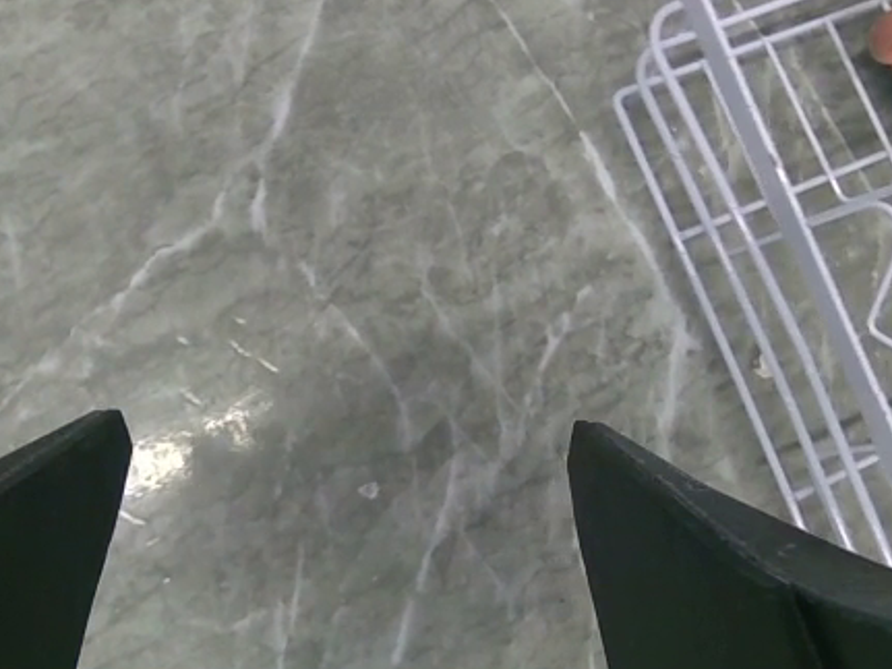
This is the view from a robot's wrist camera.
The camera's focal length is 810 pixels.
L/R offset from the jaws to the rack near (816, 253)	right by 12.8 cm
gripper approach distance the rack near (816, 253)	8.3 cm
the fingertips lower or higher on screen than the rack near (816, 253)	lower
